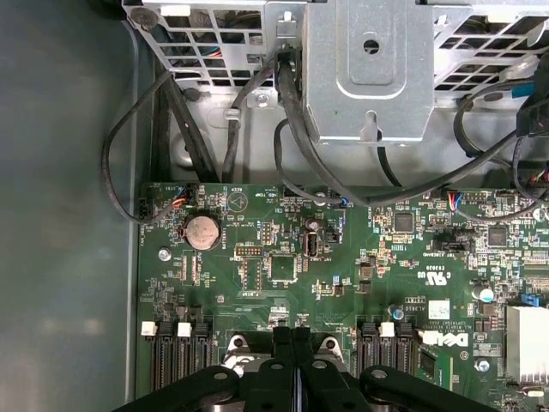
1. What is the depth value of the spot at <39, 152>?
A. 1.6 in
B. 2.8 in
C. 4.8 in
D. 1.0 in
C
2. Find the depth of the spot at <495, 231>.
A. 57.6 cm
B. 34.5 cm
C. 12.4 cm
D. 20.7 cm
D
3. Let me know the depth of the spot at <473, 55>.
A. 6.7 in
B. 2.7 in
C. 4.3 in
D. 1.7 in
A
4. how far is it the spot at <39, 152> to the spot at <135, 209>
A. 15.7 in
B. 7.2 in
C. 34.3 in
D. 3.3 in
D
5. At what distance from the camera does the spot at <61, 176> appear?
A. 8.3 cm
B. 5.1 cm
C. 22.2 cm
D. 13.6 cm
D
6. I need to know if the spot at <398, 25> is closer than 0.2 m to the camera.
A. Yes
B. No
A
